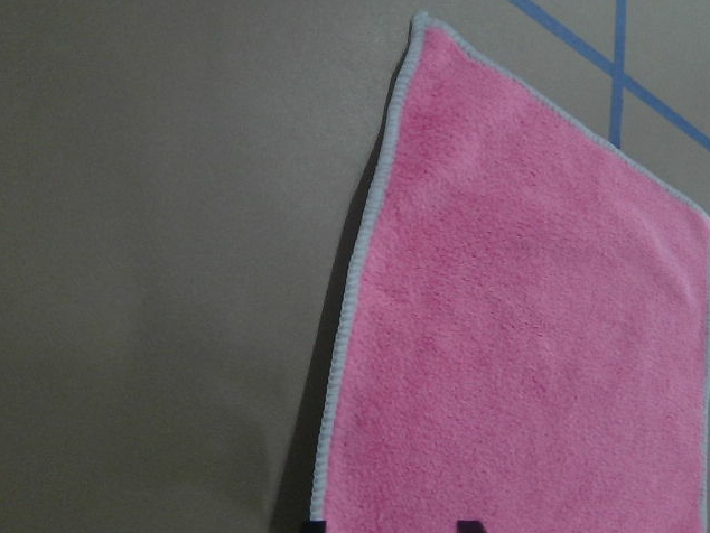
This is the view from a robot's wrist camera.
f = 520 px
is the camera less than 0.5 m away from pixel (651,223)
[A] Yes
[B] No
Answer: [A]
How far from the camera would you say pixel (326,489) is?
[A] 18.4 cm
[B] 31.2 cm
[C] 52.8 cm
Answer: [A]
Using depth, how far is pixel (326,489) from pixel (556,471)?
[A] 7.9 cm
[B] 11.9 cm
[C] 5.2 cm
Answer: [B]
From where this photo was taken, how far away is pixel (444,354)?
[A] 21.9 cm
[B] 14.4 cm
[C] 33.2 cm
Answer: [A]
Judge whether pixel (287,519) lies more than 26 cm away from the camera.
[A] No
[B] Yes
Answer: [A]
